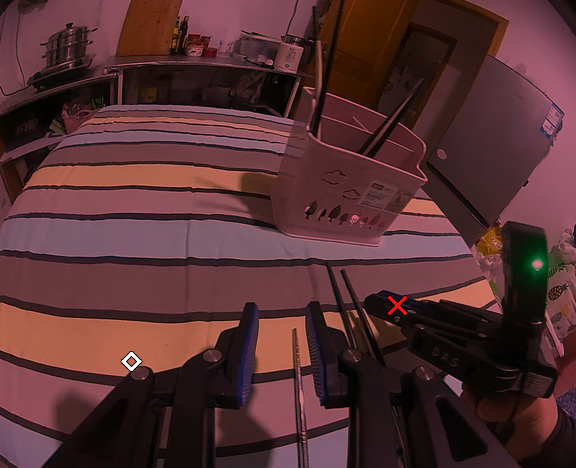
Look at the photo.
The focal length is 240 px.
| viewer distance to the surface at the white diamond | 125 mm. |
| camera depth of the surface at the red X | 181 mm. |
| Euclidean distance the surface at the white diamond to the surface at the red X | 209 mm. |
